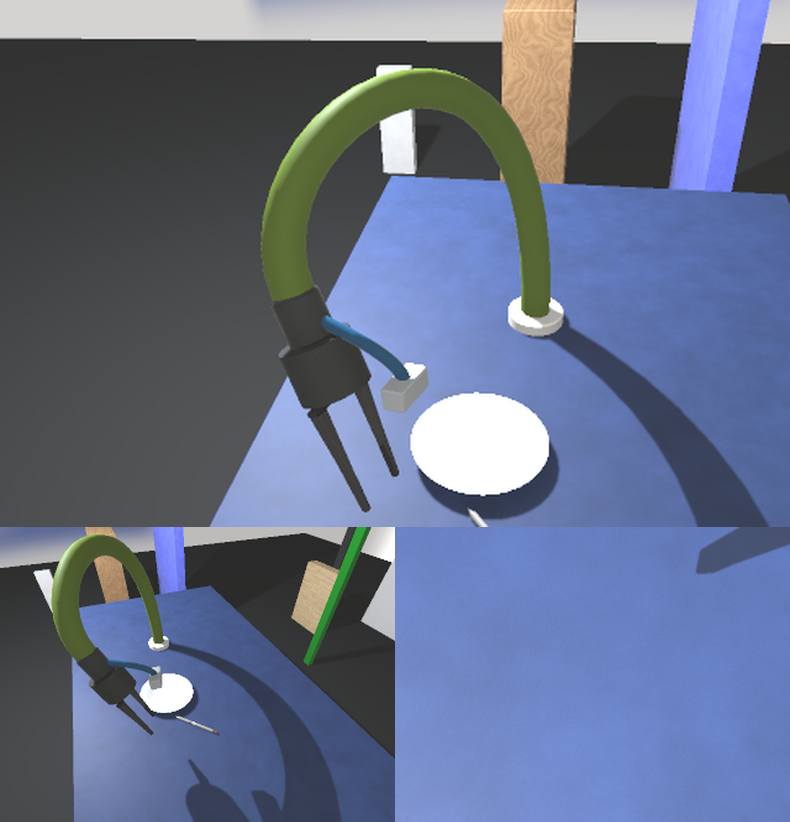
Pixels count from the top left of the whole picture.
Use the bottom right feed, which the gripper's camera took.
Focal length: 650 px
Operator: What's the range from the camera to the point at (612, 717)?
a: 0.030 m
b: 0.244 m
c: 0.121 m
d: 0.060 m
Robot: b
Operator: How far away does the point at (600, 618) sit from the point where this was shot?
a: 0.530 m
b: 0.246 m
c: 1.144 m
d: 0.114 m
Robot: b
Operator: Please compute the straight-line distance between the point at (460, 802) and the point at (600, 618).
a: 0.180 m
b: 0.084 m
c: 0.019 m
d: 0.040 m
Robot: b
